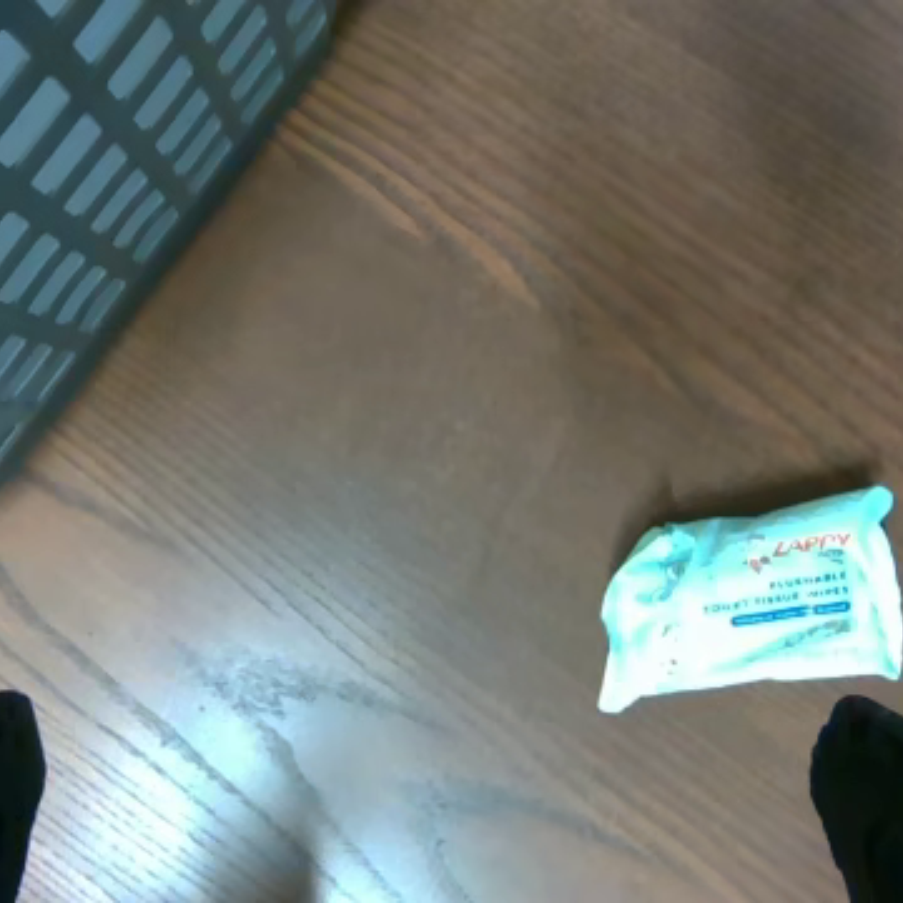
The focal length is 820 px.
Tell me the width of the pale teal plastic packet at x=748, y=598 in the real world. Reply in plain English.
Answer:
The width of the pale teal plastic packet at x=748, y=598 is 6.5 cm.
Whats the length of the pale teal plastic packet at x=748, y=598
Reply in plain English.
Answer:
Physically, the pale teal plastic packet at x=748, y=598 is about 12.0 cm in length.
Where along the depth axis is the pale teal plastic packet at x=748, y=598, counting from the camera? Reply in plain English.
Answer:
The camera is separated from the pale teal plastic packet at x=748, y=598 by 33.7 cm.
